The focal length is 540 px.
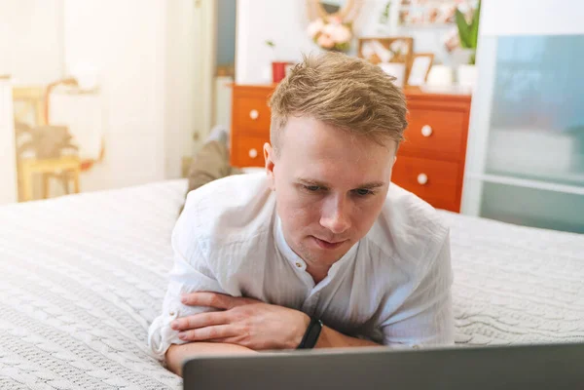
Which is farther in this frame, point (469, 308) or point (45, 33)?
point (45, 33)

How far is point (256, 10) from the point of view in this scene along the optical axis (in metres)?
3.54

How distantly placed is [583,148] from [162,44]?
3.12 meters

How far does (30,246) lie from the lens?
58.0 inches

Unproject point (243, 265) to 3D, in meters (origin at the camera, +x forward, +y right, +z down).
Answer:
(1.03, -0.09, 0.13)

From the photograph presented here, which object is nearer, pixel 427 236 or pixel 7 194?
pixel 427 236

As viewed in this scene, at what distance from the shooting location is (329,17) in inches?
130

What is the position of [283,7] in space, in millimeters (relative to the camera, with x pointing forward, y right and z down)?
(3559, -54, -1228)

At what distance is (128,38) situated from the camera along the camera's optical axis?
3994mm

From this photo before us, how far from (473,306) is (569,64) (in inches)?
61.3

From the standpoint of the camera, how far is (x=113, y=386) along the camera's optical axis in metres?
0.85

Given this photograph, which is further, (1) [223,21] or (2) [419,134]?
(1) [223,21]

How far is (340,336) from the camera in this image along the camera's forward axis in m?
1.03

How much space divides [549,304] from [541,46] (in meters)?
1.53

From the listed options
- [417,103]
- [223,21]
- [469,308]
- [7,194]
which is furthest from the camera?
[223,21]

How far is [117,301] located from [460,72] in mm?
2182

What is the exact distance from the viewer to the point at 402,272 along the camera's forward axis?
1027mm

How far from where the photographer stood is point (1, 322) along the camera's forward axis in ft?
3.40

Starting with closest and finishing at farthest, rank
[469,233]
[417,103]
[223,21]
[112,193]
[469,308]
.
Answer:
[469,308]
[469,233]
[112,193]
[417,103]
[223,21]

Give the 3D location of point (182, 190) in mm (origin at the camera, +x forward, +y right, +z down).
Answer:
(2184, -440, -18)

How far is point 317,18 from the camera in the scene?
135 inches

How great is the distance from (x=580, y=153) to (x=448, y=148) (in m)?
0.55

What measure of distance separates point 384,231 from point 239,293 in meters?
0.31
